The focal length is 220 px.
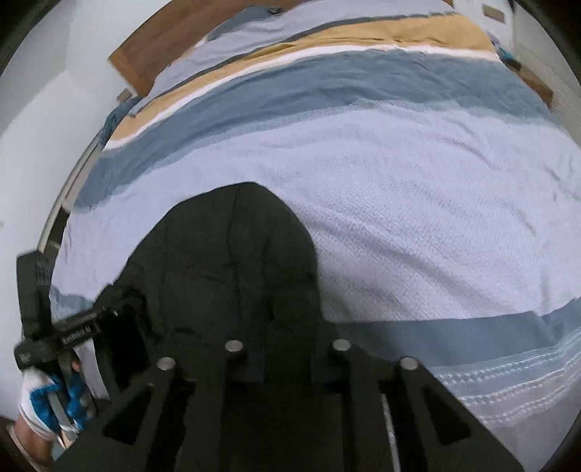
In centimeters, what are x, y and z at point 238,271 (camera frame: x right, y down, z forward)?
(-4.1, 2.3, 18.3)

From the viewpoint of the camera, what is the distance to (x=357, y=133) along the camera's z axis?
264 mm

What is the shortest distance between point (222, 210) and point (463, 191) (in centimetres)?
25.8

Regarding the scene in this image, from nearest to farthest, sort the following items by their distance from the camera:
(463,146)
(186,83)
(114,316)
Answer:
(114,316), (463,146), (186,83)

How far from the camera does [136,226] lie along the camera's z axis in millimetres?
355

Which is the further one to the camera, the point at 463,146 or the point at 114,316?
the point at 463,146

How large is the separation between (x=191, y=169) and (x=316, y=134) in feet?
0.734

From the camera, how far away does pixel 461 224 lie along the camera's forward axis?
0.171 meters

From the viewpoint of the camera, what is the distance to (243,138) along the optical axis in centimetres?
34.2

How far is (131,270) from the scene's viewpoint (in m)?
0.231

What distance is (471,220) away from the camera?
168 mm

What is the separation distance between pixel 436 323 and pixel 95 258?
64.2 cm

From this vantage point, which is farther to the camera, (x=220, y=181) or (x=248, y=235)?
(x=220, y=181)

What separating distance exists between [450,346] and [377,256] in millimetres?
107

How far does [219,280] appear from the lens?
19.3cm

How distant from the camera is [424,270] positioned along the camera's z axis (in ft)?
0.559

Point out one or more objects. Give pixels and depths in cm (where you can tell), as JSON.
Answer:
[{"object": "wooden headboard", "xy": [153, 55]}, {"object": "jacket", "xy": [236, 261], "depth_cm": 18.6}]

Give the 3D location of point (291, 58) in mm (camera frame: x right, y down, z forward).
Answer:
(10, -521, 463)
